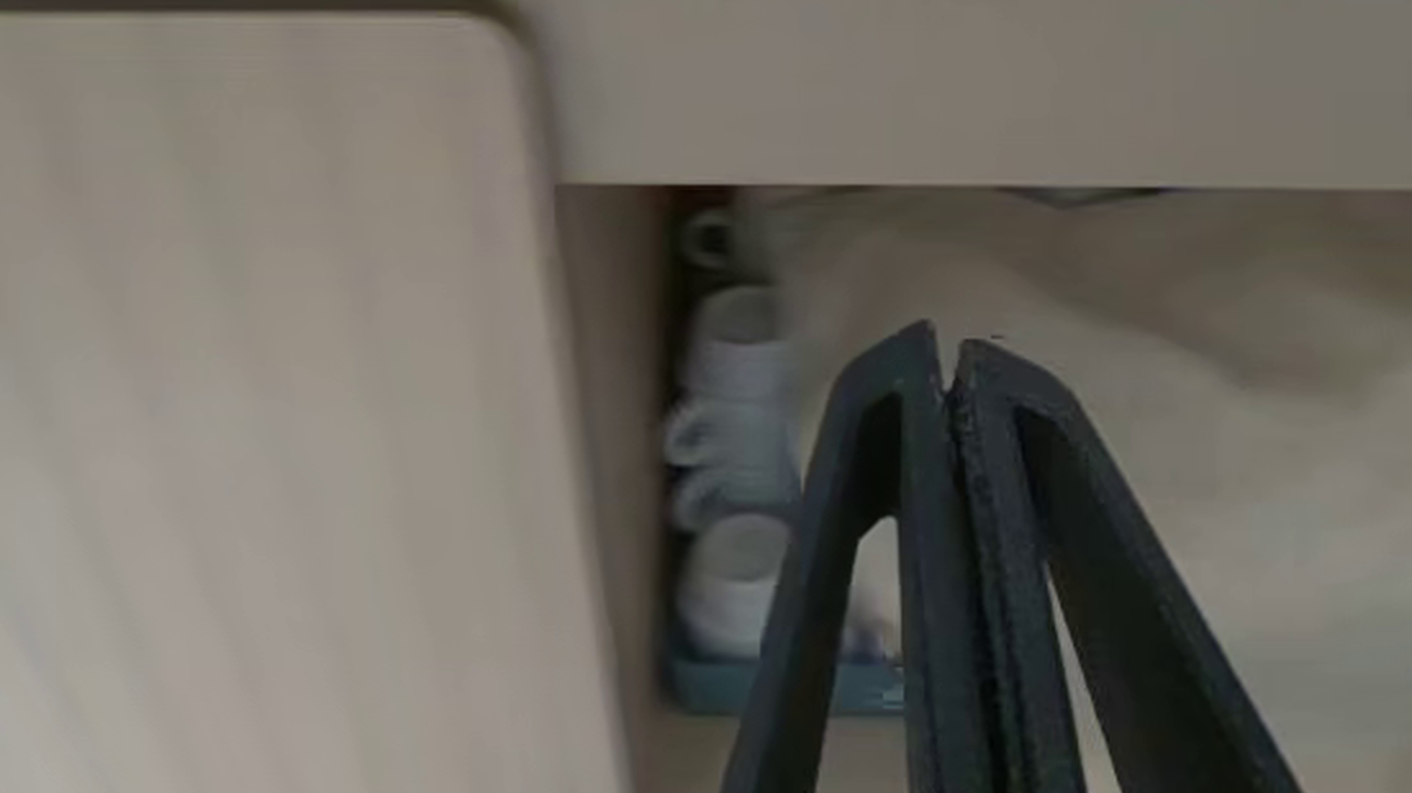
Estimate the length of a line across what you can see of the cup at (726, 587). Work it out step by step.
Real size ≈ 7.3 cm
Edges: (708, 654), (747, 516)
Apparent size = √((747 − 708)² + (654 − 516)²) = 143 px
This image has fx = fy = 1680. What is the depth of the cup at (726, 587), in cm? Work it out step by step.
Depth = focal length × real size / apparent size = 1680 × 7.3 / 143 = 85.8 cm
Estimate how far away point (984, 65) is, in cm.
52.3
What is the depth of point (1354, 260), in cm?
80.5
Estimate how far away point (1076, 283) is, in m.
0.82
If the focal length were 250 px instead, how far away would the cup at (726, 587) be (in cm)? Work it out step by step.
Depth = focal length × real size / apparent size = 250 × 7.3 / 143 = 12.8 cm
